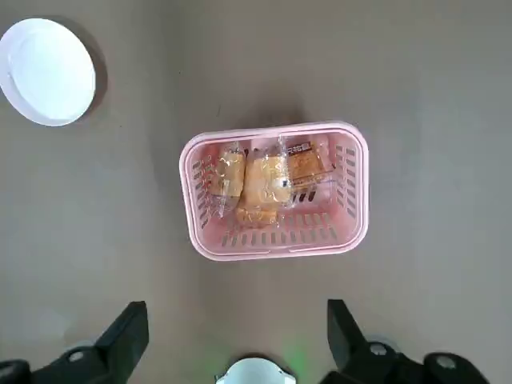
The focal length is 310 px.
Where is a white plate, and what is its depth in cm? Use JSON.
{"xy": [46, 68], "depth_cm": 57.8}
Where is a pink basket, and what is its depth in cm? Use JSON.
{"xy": [326, 223], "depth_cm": 54.3}
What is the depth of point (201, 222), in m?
0.50
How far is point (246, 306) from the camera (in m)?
0.68
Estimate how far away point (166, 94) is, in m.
0.58
